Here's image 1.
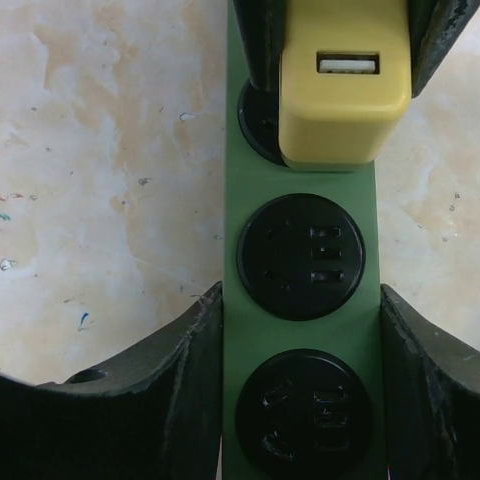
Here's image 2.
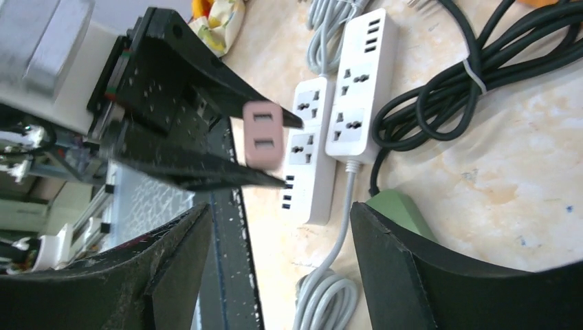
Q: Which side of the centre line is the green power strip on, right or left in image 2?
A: right
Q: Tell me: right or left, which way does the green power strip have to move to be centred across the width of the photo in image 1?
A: left
